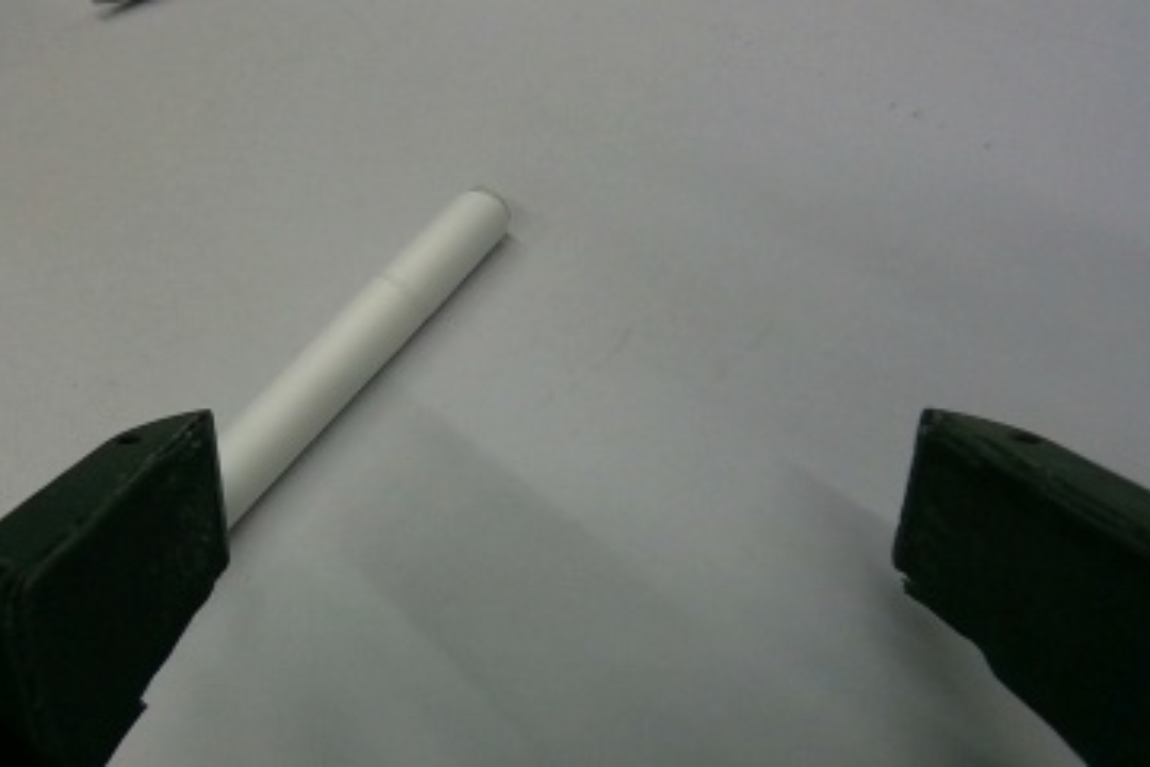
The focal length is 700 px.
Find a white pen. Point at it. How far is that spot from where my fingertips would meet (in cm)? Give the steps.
Where the fingertips would meet: pixel (548, 423), depth ≈ 11.2 cm
White pen: pixel (362, 343), depth ≈ 13.5 cm
Ahead = object depth - fingertip depth = 13.5 - 11.2 = 2.3 cm
Right of the fingertips ≈ -3.4 cm
Down from the fingertips ≈ -1.4 cm
Total distance = sqrt(ahead^2 + right^2 + down^2) = sqrt(2.3^2 + (-3.4)^2 + (-1.4)^2) = 4.3 cm
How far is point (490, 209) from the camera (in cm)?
14.3
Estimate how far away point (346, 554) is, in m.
0.12
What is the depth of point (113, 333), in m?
0.15
